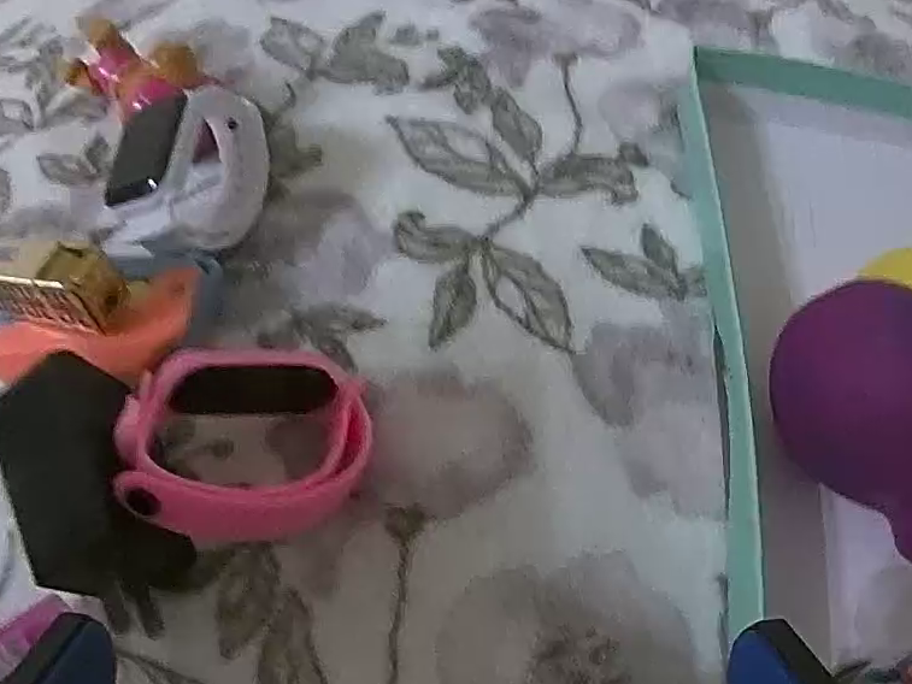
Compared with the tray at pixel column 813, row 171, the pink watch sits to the left in the photo.
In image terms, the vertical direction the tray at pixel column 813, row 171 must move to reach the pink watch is down.
